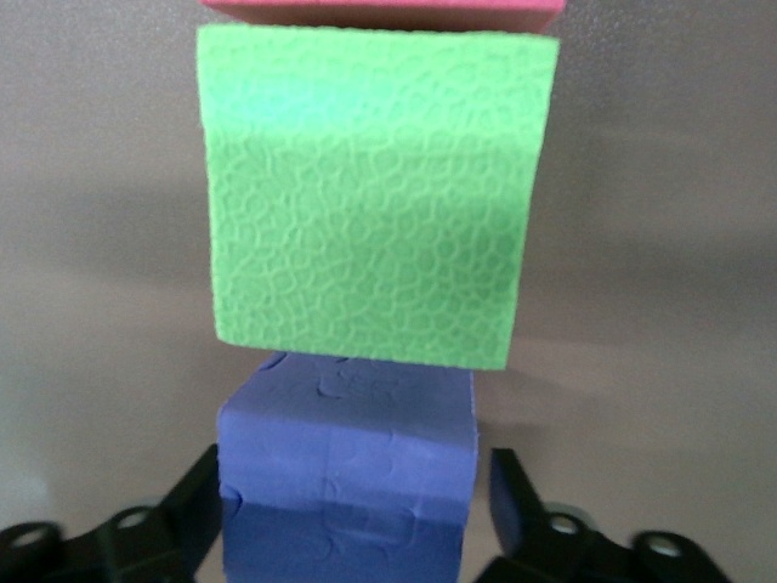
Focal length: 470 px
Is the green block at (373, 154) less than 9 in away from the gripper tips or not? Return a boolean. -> true
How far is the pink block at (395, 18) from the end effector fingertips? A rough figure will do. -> 14 cm
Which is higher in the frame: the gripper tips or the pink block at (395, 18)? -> the pink block at (395, 18)
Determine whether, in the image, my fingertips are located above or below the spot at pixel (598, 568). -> above
